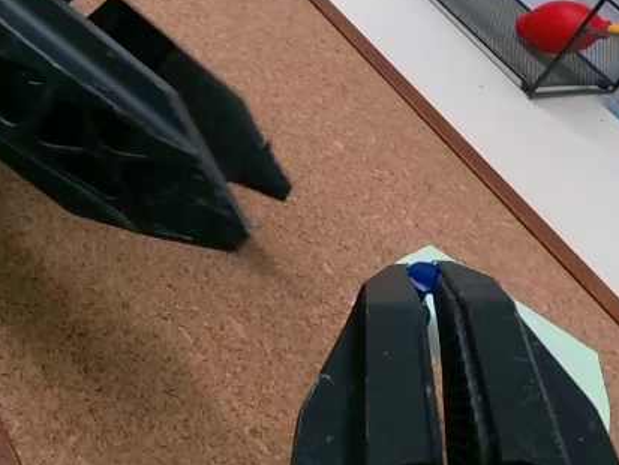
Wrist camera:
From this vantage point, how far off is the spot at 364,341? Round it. I'd say 0.07 m.
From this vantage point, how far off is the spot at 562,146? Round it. I'd say 0.44 m.
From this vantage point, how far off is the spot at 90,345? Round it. I'd say 0.17 m.
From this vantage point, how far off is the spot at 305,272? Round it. I'd say 0.22 m.
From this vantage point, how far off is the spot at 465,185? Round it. I'd say 0.31 m.
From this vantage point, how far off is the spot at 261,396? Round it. I'd say 0.18 m.
